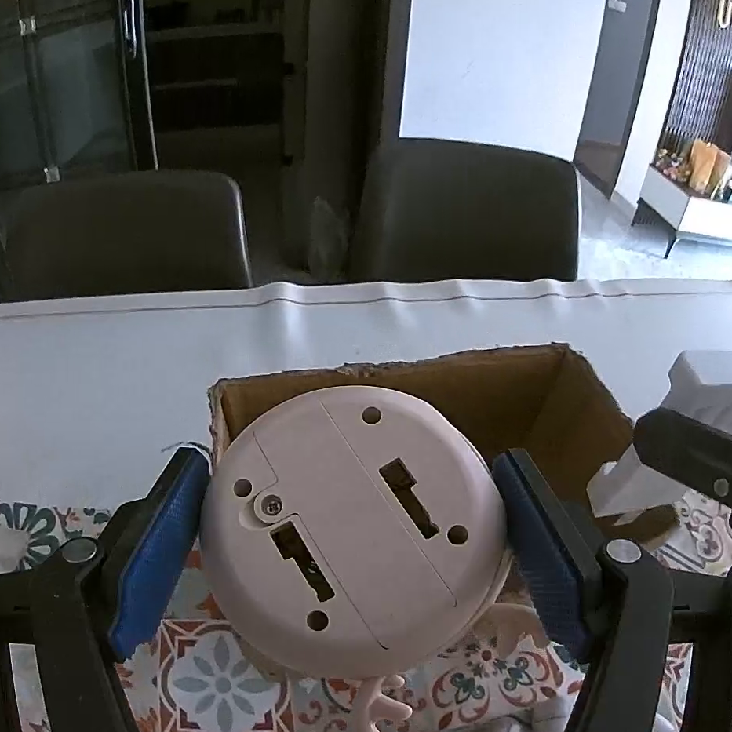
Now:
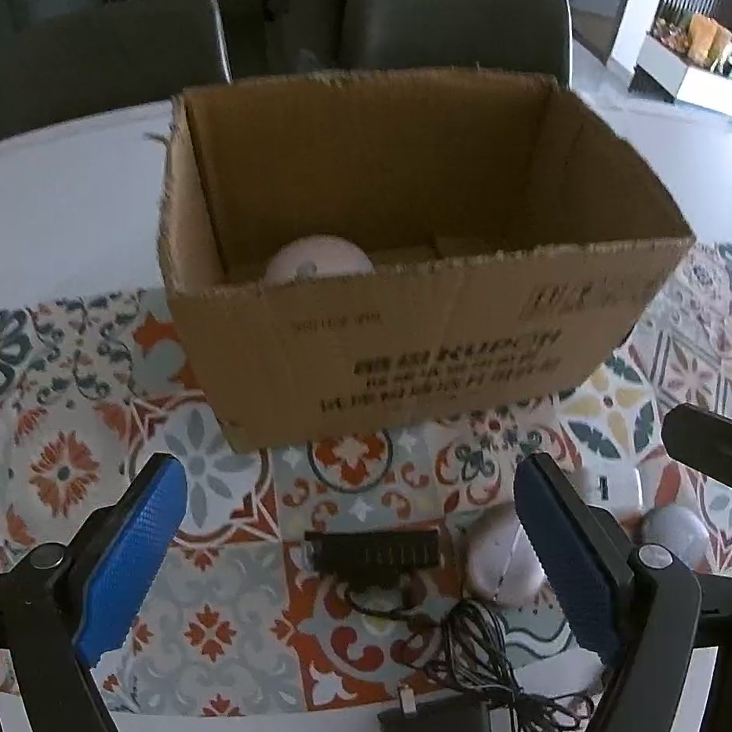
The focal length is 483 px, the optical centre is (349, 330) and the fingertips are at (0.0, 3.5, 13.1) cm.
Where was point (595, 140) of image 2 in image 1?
[598, 408]
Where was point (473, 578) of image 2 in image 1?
out of view
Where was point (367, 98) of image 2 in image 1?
[392, 382]
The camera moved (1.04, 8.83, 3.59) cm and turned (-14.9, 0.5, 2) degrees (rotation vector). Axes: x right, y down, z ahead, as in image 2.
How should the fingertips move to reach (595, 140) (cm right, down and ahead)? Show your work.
In image 1: (598, 408)
Lens distortion: too large to triangulate
Depth by eye ~ 24.0 cm
Right of the camera ~ 14.3 cm
Down from the camera ~ -11.1 cm
Offset = (right, down, depth) - fingertips = (14.3, -11.1, 24.0) - (0.0, 3.5, 13.1) = (14.3, -14.6, 10.9) cm
Between the fingers? no
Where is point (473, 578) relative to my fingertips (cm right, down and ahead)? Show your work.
In image 1: out of view, so can't triangulate
Depth by eye ~ 21.9 cm
Right of the camera ~ 6.3 cm
Down from the camera ~ 12.7 cm
Offset = (right, down, depth) - fingertips = (6.3, 12.7, 21.9) - (0.0, 3.5, 13.1) = (6.3, 9.2, 8.8) cm
Between the fingers? no
